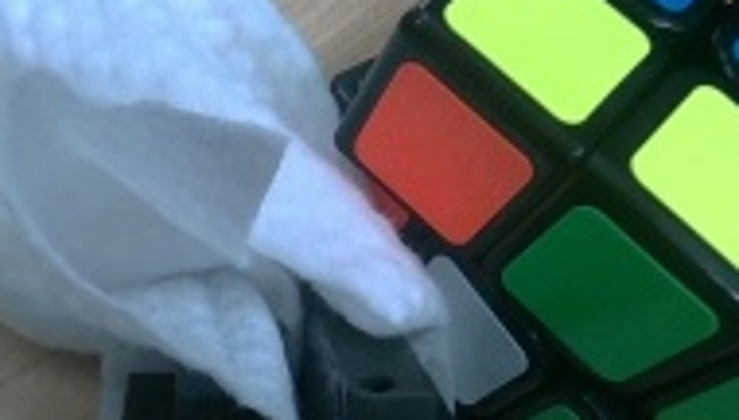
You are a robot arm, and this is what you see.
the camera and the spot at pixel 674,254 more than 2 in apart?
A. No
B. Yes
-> B. Yes
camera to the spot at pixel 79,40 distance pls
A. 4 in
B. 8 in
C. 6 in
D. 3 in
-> D. 3 in
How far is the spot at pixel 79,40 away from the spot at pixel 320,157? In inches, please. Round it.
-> 1 in
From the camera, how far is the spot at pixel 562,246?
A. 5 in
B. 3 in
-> B. 3 in
